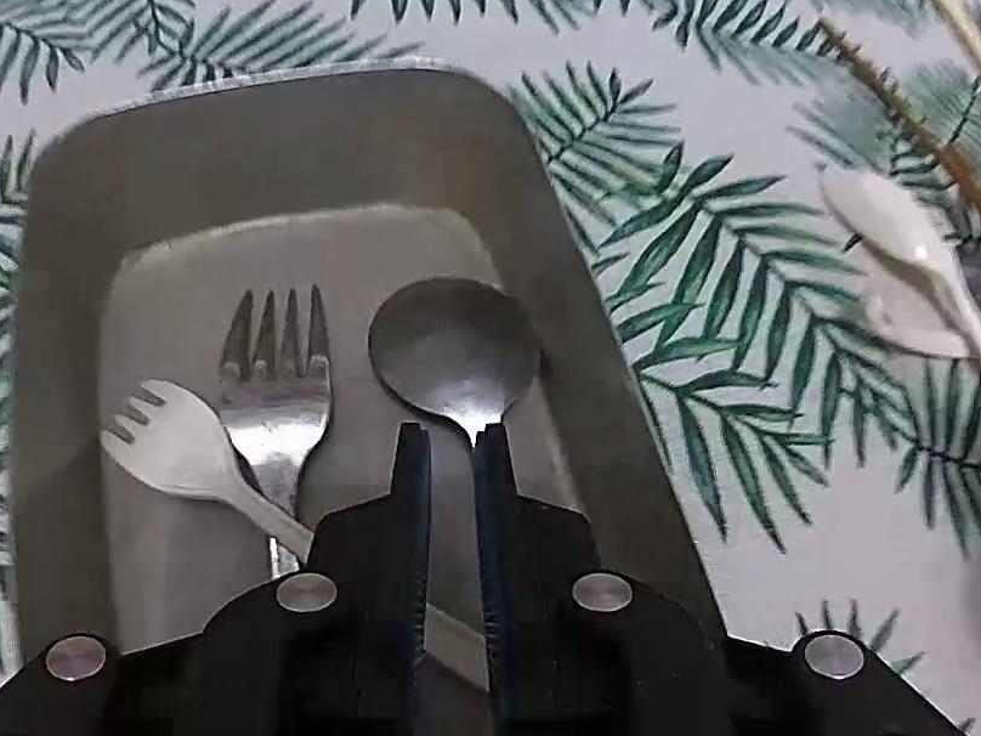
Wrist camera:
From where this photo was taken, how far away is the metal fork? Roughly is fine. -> 18 centimeters.
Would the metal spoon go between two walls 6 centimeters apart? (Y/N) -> Y.
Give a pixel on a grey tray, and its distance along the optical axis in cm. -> 287,117, 19 centimeters
